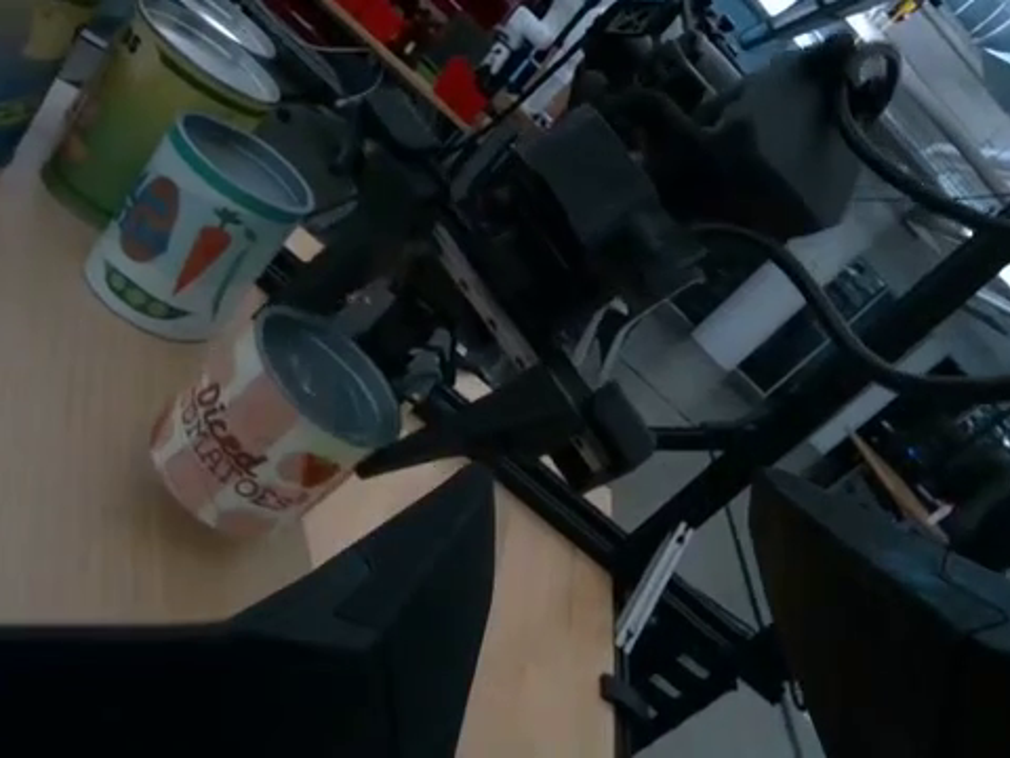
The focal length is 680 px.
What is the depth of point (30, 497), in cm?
21.3
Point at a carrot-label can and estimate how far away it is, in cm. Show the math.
Location: (219, 201)
Edges: (129, 320), (260, 141)
Size in pixels = √((260 − 129)² + (320 − 141)²) = 222 px
Physical size ≈ 9.9 cm
Depth = focal length × physical size ÷ size in pixels = 680 × 9.9 ÷ 222 = 30.3 cm
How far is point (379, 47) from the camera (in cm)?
293.8
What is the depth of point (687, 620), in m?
0.817
